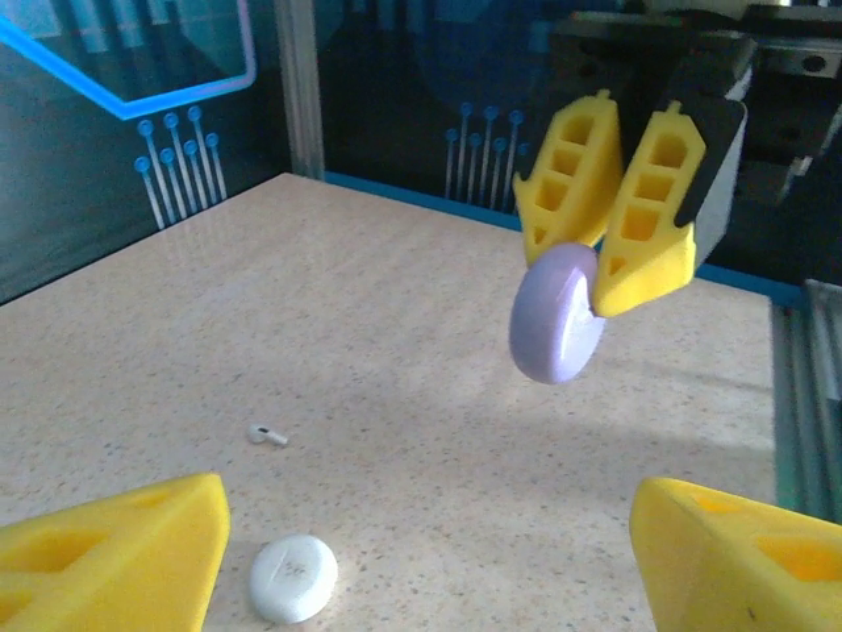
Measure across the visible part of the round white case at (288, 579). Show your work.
Physical span ≈ 4.9 cm
Edge pixels: (249, 579), (336, 579)
Apparent span = 336 - 249 = 87 px
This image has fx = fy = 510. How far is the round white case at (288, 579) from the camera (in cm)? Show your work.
Distance from the camera = focal length × physical span / apparent span = 510 × 4.9 / 87 = 28.7 cm
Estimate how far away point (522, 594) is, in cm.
30.3
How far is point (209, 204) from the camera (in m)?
0.725
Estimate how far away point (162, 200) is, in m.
0.656
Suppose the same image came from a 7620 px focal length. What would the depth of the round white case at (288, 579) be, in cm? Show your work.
Distance from the camera = focal length × physical span / apparent span = 7620 × 4.9 / 87 = 429.2 cm
